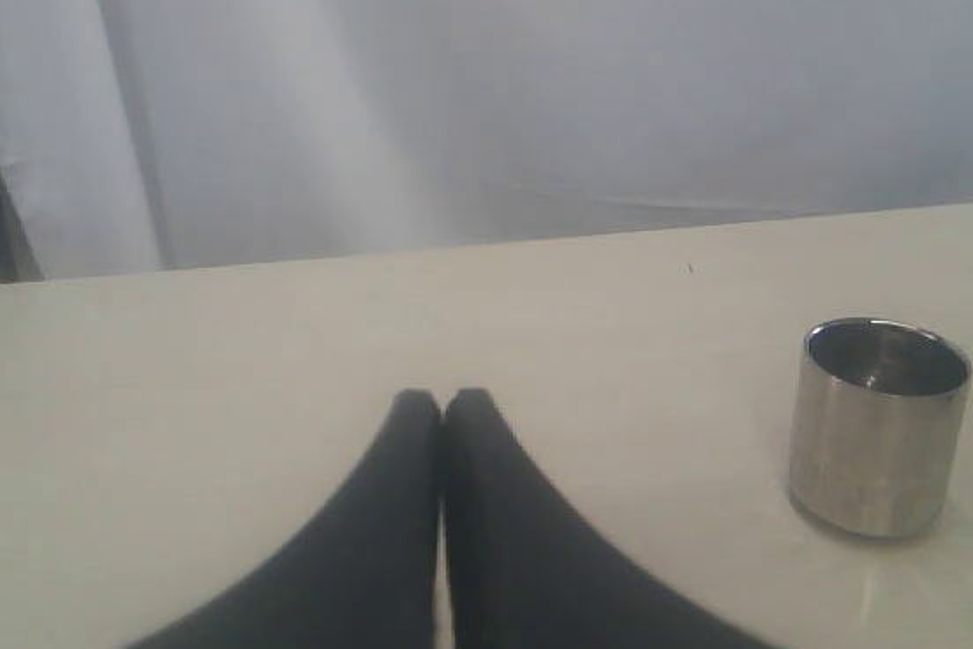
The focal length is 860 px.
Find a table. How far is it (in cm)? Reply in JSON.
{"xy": [240, 365], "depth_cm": 57.3}
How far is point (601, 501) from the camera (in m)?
0.42
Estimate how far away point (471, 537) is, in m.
0.08
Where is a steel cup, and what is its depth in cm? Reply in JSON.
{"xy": [880, 427], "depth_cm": 36.3}
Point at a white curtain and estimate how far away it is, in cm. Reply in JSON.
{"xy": [503, 29], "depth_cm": 82.8}
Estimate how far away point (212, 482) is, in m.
0.46
